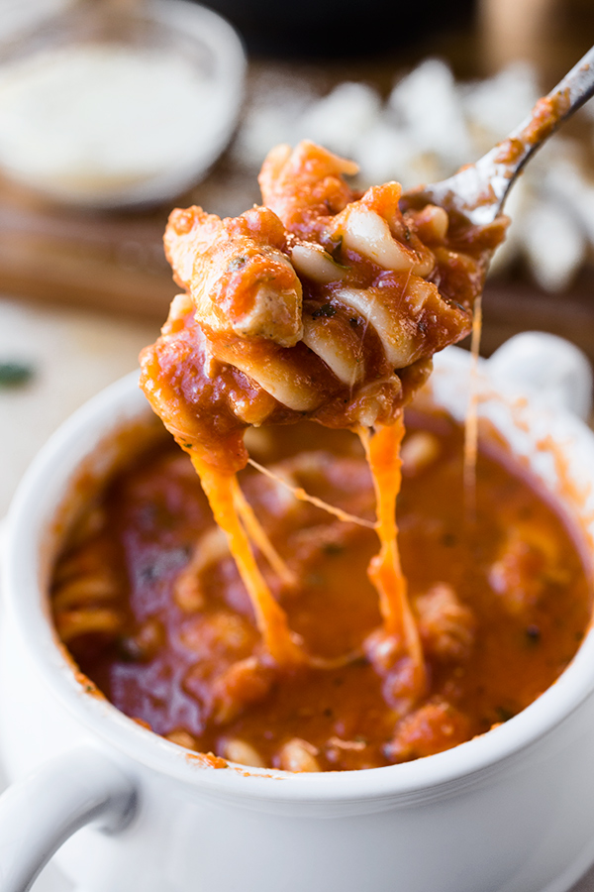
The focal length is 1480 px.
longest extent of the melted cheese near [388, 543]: 4.7 cm.
